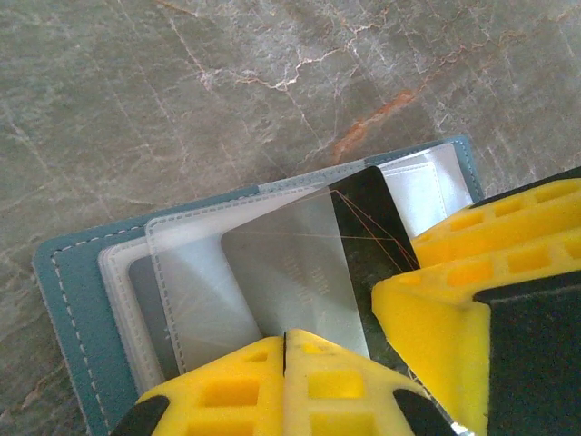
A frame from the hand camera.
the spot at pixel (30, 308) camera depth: 8.0 centimetres.
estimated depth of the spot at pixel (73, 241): 8.4 centimetres.
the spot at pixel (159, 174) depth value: 9.7 centimetres.
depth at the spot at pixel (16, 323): 7.9 centimetres.
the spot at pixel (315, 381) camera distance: 6.8 centimetres.
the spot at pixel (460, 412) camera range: 8.0 centimetres.
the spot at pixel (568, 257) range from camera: 7.4 centimetres.
